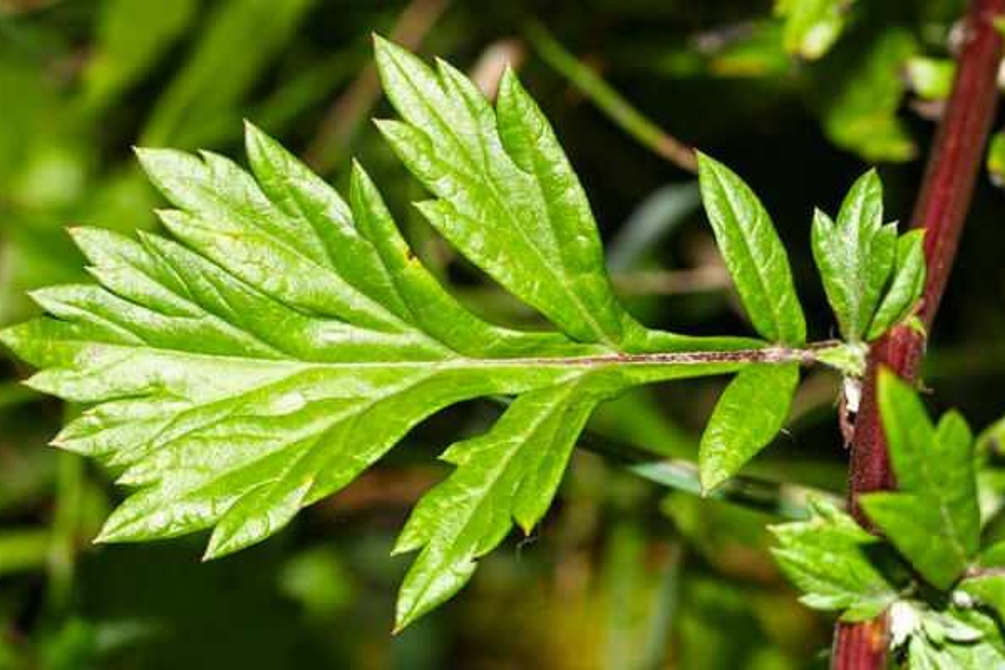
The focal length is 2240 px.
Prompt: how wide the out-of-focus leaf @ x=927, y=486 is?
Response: 1.1 centimetres

